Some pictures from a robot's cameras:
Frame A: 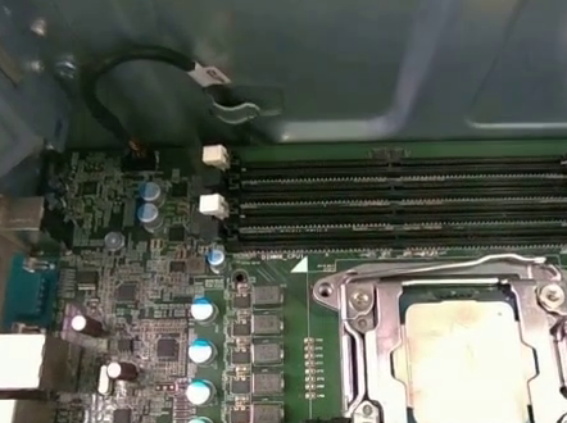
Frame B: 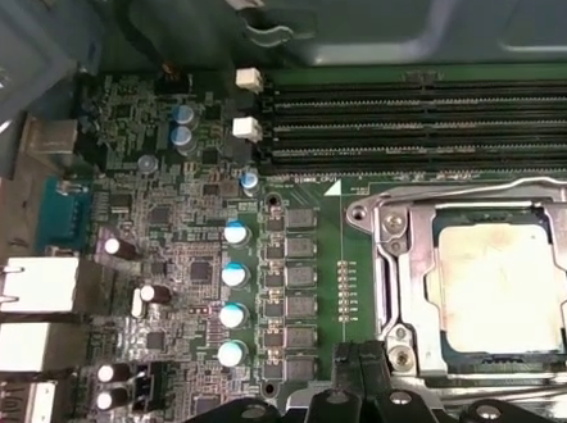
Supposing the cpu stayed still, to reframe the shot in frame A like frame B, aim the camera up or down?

down

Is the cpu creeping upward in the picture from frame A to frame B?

yes

